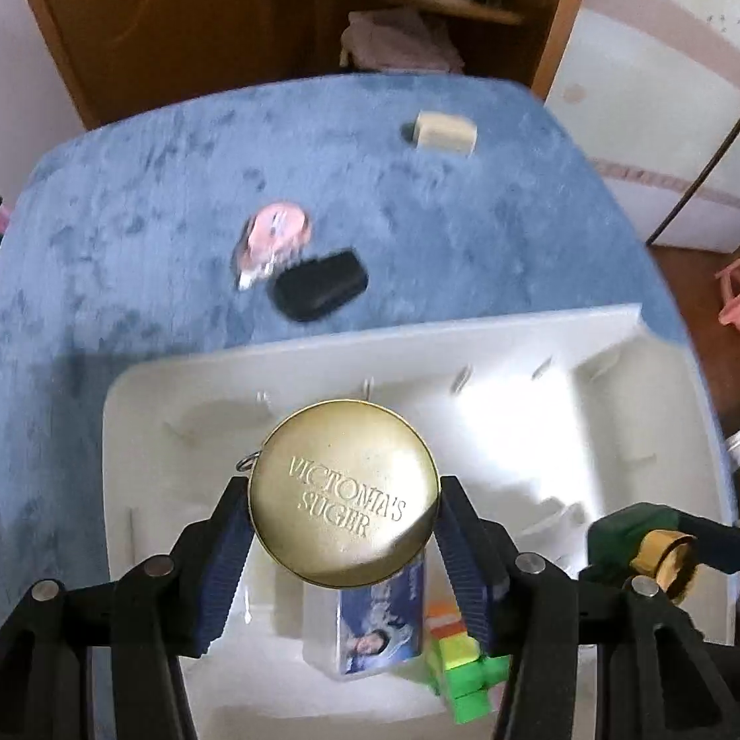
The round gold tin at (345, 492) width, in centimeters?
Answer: 5.1 centimeters.
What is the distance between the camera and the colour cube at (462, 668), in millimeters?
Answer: 148 millimeters.
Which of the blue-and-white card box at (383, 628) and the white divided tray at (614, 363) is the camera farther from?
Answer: The white divided tray.
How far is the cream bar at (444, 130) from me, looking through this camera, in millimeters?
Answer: 312 millimeters.
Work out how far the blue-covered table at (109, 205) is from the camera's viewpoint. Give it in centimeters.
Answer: 31.2 centimeters.
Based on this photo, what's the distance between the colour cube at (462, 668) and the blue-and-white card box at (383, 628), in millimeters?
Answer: 44 millimeters.
